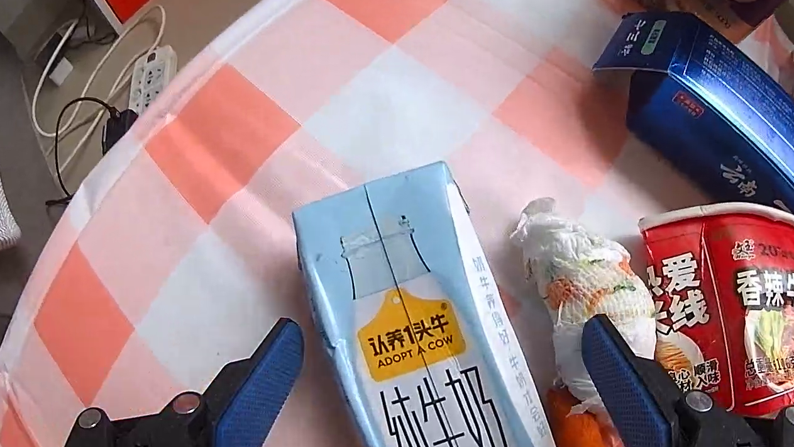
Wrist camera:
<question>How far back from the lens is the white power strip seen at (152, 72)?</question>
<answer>roughly 39.8 centimetres</answer>
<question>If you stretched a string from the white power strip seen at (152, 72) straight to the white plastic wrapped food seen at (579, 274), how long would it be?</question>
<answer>roughly 57.3 centimetres</answer>
